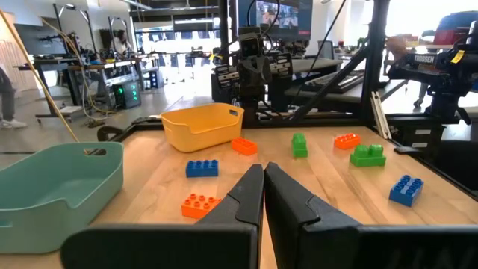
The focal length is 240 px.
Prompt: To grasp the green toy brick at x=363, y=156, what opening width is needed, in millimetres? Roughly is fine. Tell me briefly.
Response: Roughly 41mm.

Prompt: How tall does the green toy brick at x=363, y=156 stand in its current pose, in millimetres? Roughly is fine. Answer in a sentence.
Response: It stands 33mm high.

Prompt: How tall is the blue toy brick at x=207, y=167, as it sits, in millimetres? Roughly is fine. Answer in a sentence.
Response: It stands 20mm high.

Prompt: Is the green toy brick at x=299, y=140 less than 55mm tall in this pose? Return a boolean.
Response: True

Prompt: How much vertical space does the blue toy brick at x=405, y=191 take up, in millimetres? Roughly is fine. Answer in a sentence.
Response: I'd say 26mm.

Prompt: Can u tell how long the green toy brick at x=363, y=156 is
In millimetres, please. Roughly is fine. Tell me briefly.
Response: 67mm.

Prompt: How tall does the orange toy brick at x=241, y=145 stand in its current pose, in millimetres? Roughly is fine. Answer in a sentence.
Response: It's 17mm tall.

